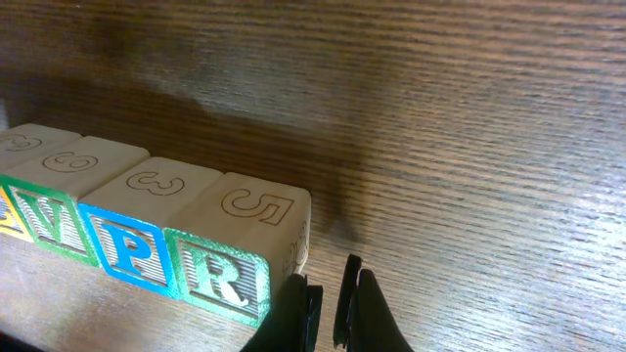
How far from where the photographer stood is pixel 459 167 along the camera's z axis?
0.08 metres

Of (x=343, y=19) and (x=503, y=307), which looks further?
(x=503, y=307)

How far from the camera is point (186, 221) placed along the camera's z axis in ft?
0.27

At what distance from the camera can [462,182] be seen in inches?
3.22

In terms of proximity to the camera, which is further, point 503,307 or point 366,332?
point 503,307

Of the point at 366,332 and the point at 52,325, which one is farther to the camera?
the point at 52,325

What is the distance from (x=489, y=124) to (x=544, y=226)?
0.104ft

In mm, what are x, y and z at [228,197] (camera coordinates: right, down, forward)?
(-24, 7, 94)

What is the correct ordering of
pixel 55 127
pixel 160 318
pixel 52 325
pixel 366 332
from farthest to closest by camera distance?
pixel 52 325, pixel 160 318, pixel 55 127, pixel 366 332

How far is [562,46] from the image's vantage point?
62mm

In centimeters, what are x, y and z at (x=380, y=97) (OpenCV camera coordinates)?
(1.7, -1.9, 7.8)

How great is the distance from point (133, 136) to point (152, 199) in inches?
1.38

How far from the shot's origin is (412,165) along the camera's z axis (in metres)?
0.08

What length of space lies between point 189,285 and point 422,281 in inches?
2.82

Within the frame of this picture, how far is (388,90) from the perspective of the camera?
0.251 ft

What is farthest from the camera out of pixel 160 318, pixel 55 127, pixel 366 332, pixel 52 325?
pixel 52 325

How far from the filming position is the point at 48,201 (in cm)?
9.3

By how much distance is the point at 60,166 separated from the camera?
10.0 cm

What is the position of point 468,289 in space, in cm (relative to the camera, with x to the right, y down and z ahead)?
(4.9, 3.6, 9.8)

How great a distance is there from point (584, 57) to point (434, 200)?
0.144 ft

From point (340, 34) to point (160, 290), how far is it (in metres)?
0.09

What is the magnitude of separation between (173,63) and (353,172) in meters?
0.06

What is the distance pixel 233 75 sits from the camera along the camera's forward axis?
0.09m
